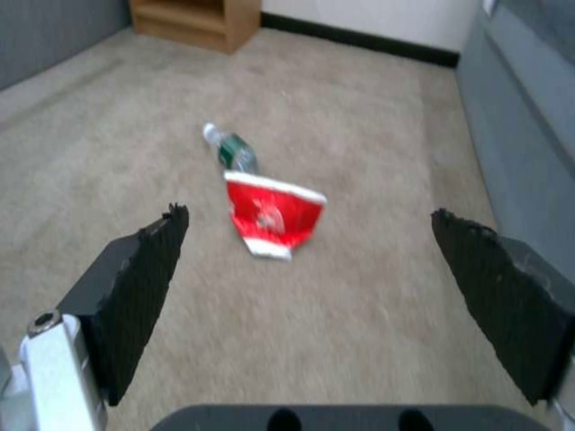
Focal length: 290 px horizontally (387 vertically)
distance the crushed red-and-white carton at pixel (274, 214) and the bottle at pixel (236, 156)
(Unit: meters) 0.141 meters.
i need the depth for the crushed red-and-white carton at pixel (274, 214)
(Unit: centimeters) 46.0 centimeters.
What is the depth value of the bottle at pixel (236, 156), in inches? 21.5 inches.
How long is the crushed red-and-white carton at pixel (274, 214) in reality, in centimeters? 13.7 centimeters.
